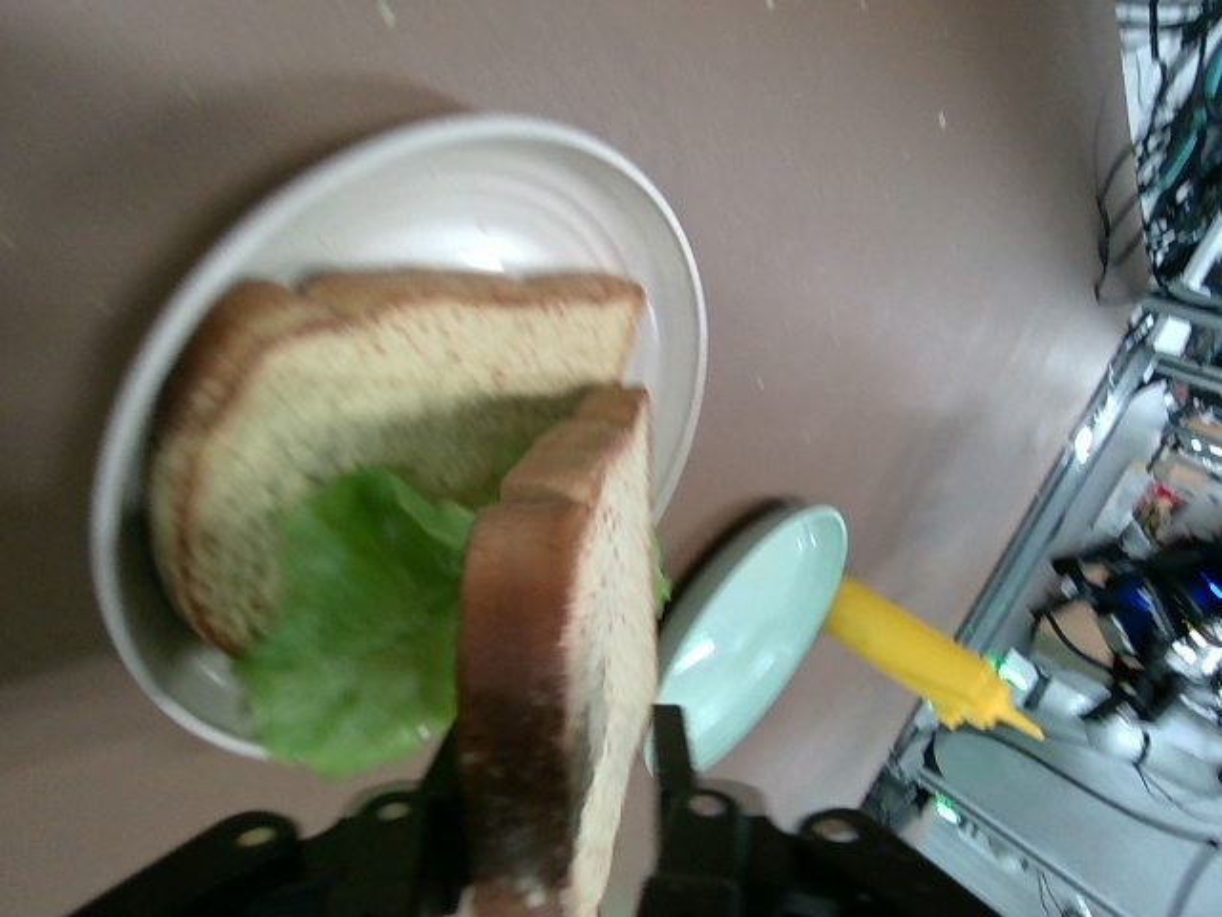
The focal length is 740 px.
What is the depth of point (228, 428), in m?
0.166
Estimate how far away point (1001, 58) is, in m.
0.422
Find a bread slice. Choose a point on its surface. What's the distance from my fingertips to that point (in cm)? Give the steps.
Where the fingertips would meet: at (570, 746), depth ≈ 16.4 cm
Bread slice: at (430, 373), depth ≈ 19.5 cm
Forward = object depth - fingertip depth = 19.5 - 16.4 = 3.1 cm
Right of the fingertips ≈ -3.9 cm
Down from the fingertips ≈ -8.7 cm
Total distance = √(forward² + right² + down²) = √(3.1² + (-3.9)² + (-8.7)²) = 10.0 cm
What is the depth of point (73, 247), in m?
0.151
